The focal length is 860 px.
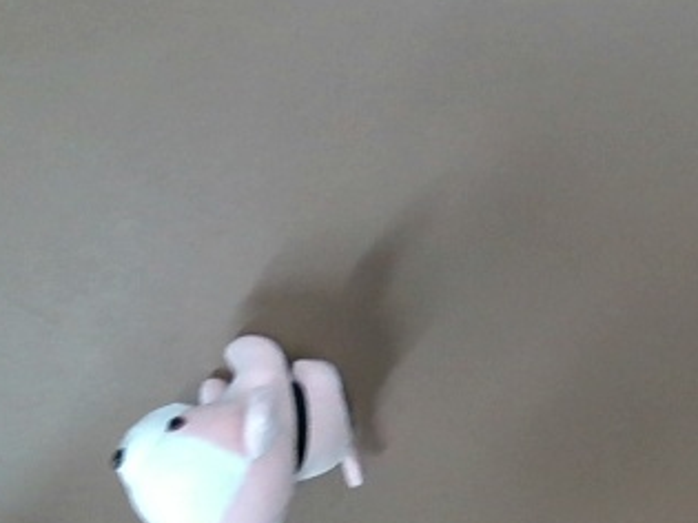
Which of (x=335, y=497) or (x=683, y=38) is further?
(x=335, y=497)

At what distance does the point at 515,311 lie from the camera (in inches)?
24.97

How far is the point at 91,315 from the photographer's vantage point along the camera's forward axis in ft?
2.257

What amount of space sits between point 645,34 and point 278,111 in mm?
249

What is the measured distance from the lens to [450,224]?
0.616 meters

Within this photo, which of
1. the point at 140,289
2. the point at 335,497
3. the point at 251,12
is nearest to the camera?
the point at 251,12

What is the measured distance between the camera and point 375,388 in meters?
0.676

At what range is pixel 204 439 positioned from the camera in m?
0.554

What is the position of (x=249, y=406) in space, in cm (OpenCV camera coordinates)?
(-6.1, 9.2, 54.9)

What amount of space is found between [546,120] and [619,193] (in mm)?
74

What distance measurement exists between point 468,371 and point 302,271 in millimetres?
148

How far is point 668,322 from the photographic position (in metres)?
0.619

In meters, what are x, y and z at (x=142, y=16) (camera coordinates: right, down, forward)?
(-0.130, -0.156, 0.596)

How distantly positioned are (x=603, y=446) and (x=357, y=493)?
210 millimetres

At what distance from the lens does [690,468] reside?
0.664 metres

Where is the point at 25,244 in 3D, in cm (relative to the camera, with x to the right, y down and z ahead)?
(-23.5, -1.0, 67.4)

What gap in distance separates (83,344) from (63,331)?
0.69 inches

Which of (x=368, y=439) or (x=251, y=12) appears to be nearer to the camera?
(x=251, y=12)

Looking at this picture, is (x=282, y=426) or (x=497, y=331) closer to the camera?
(x=282, y=426)

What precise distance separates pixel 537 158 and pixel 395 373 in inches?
7.90

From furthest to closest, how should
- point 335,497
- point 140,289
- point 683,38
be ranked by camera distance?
point 335,497 > point 140,289 > point 683,38

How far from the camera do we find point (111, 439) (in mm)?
731

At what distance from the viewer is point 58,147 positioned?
640mm
